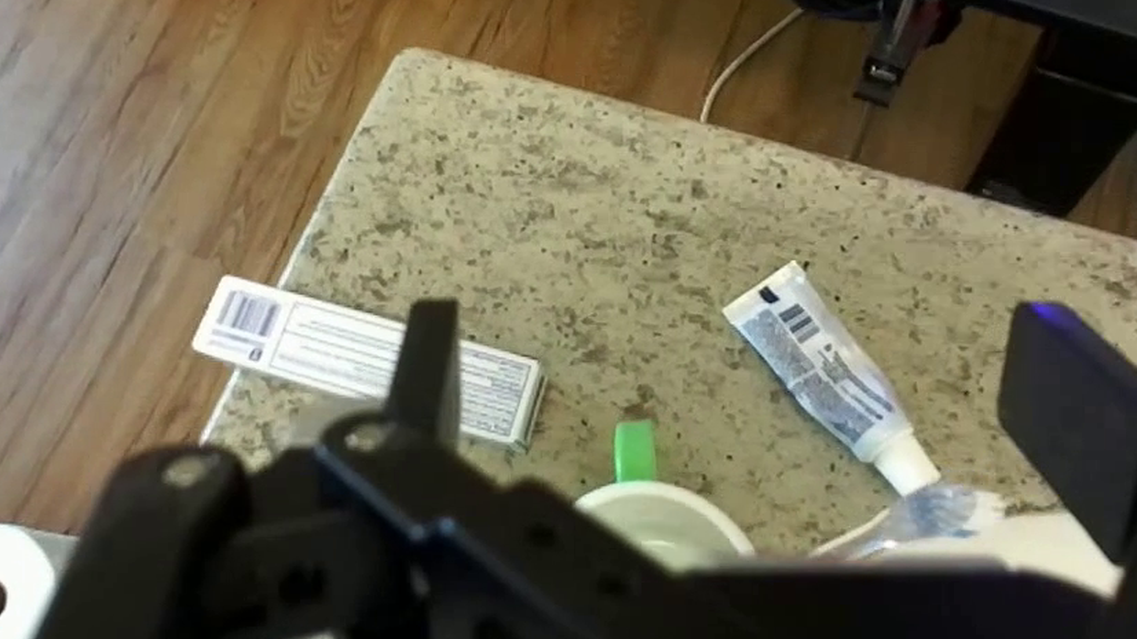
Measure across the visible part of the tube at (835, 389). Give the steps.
Actual size ≈ 3.2 cm
Edges: (808, 411), (871, 362)
Size in pixels = √((871 − 808)² + (411 − 362)²) = 80 px
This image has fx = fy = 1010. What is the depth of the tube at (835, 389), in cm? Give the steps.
Depth = focal length × actual size ÷ size in pixels = 1010 × 3.2 ÷ 80 = 40.4 cm
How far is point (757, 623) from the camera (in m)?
0.084
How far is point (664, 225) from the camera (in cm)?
43.9
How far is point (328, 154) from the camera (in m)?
1.443
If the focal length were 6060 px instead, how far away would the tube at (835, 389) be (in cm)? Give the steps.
Depth = focal length × actual size ÷ size in pixels = 6060 × 3.2 ÷ 80 = 242.4 cm
